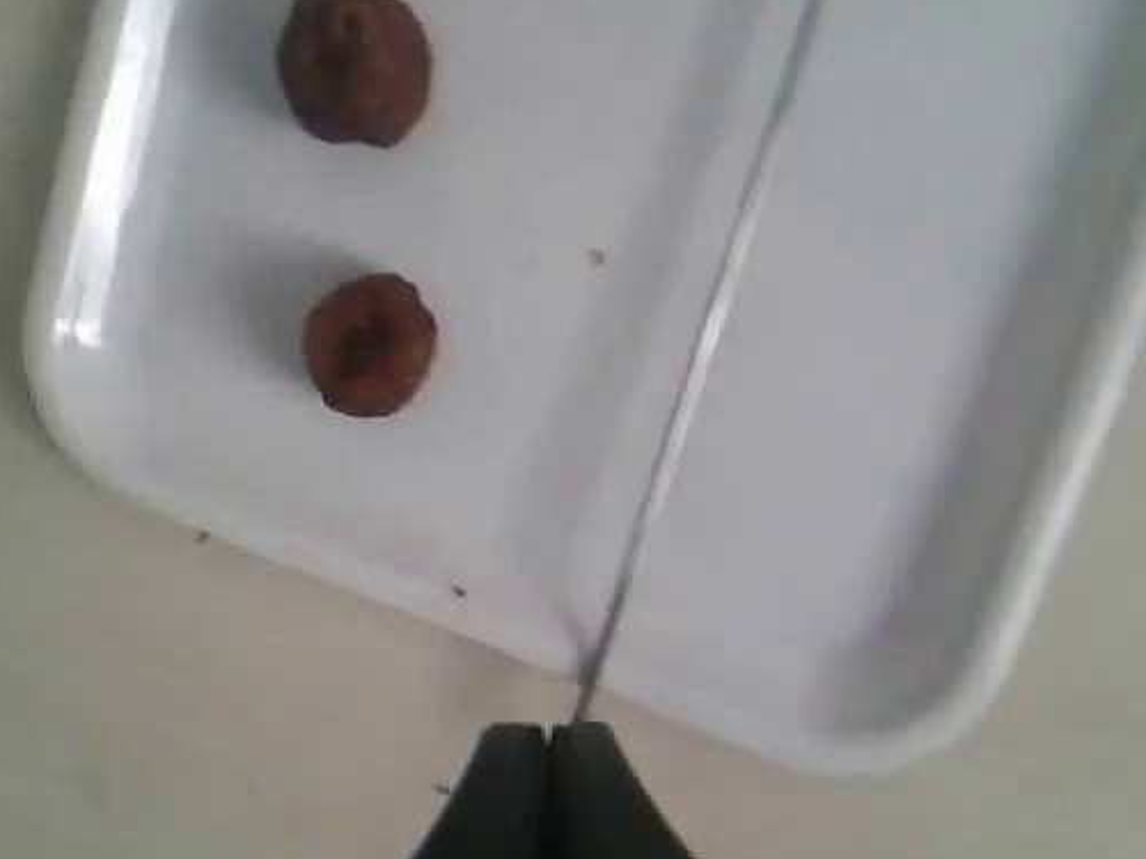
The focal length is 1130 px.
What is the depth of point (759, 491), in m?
0.215
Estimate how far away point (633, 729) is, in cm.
22.4
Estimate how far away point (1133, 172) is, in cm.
19.4
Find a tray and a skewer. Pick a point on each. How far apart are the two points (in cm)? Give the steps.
Tray: pixel (908, 333), depth ≈ 20.7 cm
Skewer: pixel (691, 379), depth ≈ 21.5 cm
Difference in the image plane ≈ 3.9 cm
Depth difference = 21.5 - 20.7 = 0.8 cm
Total distance = √(difference in the image plane² + depth difference²) = √(3.9² + 0.8²) = 4.0 cm
